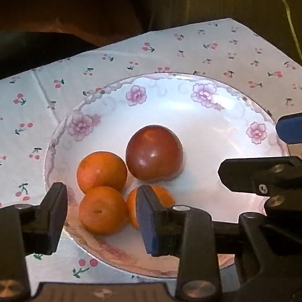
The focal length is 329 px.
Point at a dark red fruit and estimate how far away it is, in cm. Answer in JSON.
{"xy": [154, 152], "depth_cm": 22.2}
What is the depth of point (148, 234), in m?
0.11
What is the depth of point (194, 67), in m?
0.35
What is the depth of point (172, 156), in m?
0.22
